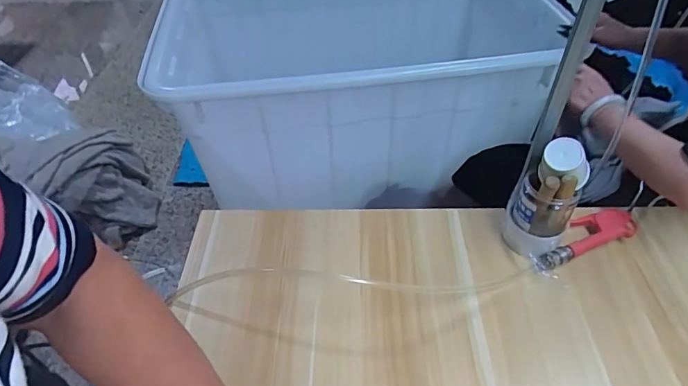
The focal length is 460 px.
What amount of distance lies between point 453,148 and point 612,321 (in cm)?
65.3

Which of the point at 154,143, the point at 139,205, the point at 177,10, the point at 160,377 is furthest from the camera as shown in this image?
the point at 154,143

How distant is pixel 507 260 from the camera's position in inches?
25.96

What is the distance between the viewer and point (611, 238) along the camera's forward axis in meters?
0.67

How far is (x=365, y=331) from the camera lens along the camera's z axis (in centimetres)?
58.6

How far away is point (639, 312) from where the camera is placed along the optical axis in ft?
1.95

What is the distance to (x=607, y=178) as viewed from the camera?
90.9cm

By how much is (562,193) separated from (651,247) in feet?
0.63

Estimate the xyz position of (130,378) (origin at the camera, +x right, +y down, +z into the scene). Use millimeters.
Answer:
(-142, 124, 307)

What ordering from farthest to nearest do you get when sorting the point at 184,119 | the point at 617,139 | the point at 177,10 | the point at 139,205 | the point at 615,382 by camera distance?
the point at 139,205
the point at 177,10
the point at 184,119
the point at 617,139
the point at 615,382

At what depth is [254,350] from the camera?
22.85 inches

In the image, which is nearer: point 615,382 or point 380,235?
point 615,382

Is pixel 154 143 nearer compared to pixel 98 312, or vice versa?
pixel 98 312

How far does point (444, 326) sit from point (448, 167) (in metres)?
0.69

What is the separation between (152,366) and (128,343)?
23 mm

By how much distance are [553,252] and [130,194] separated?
56.22 inches

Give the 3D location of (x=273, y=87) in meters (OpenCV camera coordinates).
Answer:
(-0.138, -0.206, 0.895)

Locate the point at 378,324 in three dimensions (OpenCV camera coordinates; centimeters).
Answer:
(4.5, 17.0, 59.1)

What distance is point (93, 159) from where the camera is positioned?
1.59 metres

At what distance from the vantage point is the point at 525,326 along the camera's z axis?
605mm

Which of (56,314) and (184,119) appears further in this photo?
(184,119)

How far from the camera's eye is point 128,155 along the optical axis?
1718 millimetres

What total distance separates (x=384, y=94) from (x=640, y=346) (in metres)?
0.63
